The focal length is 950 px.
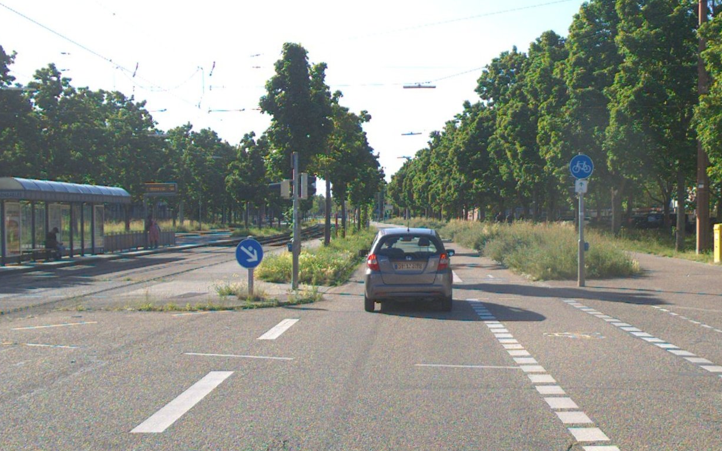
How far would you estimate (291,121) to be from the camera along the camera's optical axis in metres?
29.0

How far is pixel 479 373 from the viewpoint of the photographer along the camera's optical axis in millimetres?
10184

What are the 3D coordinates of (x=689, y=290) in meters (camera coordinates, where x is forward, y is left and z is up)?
(21.63, -7.68, -1.45)

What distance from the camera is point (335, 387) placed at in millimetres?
9451

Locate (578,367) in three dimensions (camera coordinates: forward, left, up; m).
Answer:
(10.37, -2.42, -1.51)

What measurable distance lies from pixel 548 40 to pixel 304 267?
39.1 meters

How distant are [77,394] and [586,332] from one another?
7.70 meters

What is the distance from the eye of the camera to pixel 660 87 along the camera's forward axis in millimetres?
37171

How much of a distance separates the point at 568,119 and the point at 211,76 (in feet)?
65.8

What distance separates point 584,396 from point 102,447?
4306 millimetres

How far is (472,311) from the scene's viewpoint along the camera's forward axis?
1755 centimetres

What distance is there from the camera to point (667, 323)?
50.2 feet

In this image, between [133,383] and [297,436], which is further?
[133,383]

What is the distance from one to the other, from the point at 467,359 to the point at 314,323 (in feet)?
15.6

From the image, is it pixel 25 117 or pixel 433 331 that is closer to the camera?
pixel 433 331

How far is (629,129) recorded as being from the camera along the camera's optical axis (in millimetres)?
37551

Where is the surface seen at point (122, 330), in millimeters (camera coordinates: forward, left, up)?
(14635, 3560, -1509)

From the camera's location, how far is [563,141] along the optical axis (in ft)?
160

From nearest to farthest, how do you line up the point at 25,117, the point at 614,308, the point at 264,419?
the point at 264,419
the point at 614,308
the point at 25,117

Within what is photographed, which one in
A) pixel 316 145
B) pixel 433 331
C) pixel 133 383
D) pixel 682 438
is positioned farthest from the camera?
pixel 316 145

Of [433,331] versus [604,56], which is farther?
[604,56]

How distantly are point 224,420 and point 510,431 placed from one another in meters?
2.38

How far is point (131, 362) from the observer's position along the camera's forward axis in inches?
446
